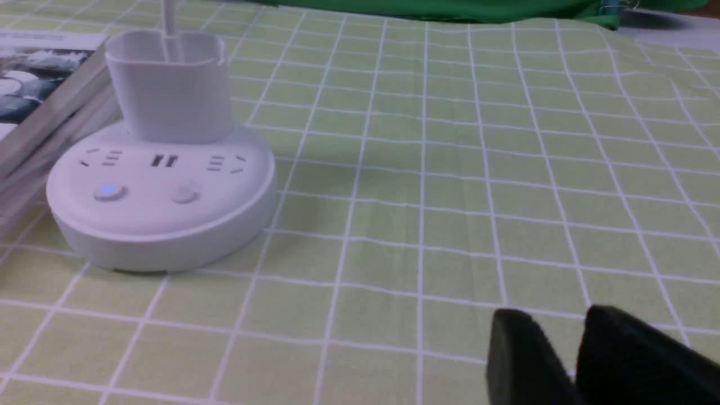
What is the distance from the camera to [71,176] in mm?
302

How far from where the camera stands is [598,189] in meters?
0.373

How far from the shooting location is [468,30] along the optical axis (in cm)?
59.0

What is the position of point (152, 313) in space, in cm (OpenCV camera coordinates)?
(-11.4, 5.4, 27.0)

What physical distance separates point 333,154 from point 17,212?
8.20 inches

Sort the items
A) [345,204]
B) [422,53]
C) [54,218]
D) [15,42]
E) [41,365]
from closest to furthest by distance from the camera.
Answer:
[41,365], [54,218], [345,204], [15,42], [422,53]

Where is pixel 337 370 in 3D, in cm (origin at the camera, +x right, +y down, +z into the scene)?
(-1.6, 7.8, 25.0)

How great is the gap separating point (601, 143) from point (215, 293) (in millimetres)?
325

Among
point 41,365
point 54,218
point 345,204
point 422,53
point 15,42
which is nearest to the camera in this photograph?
point 41,365

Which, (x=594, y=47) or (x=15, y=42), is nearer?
(x=15, y=42)

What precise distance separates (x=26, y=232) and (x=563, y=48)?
1.706 ft

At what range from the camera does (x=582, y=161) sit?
1.310 ft

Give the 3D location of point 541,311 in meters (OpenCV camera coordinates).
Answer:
(0.096, 0.056, 0.285)

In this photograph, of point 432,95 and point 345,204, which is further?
point 432,95

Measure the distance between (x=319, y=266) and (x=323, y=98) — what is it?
202 mm

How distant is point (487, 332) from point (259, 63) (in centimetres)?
35.1

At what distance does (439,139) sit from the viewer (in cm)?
41.3

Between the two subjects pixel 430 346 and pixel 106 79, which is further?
pixel 106 79

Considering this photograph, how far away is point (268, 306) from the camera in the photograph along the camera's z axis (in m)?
0.278

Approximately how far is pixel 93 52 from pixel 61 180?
15.6 centimetres

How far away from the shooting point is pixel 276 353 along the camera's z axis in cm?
25.5

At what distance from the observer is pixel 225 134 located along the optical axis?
34.0 centimetres

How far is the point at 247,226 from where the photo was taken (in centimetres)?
30.4
